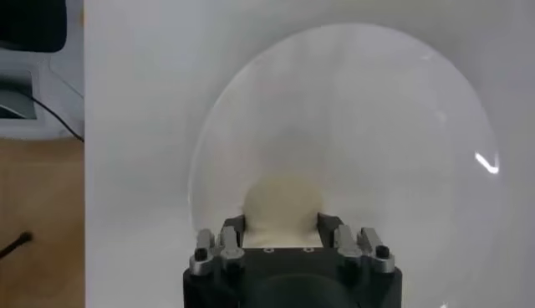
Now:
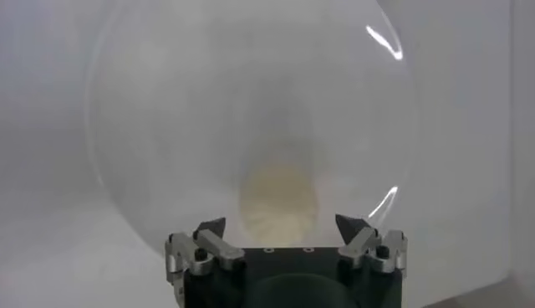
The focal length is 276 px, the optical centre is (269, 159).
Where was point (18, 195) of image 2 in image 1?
[119, 234]
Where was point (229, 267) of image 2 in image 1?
on the gripper
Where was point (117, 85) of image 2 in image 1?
[218, 147]
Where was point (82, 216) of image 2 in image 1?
[167, 260]
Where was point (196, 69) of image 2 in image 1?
[288, 136]
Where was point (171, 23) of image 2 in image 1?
[274, 93]
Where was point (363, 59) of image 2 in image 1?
[451, 139]
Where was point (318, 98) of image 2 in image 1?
[400, 173]
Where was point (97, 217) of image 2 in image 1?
[179, 262]
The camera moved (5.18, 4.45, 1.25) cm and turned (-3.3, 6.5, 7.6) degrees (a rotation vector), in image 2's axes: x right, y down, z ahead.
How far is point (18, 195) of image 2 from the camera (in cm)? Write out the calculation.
Match in image 1: (119, 234)
Lens distortion: small
Without the rotation = (119, 234) rotated by (3.3, -6.5, -7.6) degrees = (90, 244)
Disparity in x = 90 - 18 = 72 px
Pixels from centre = 90 - 269 = -179 px
Depth = (focal length * move right - pixels from centre * move ahead) / disparity = (276 * 5.18 - (-179) * 1.25) / 72 = (1429.68 - (-223.75)) / 72 = 1653.43 / 72 = 23.0 cm
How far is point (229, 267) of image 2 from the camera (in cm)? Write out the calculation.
Match in image 1: it moves with the camera, so can't triangulate
Estimated depth ~ 14.6 cm
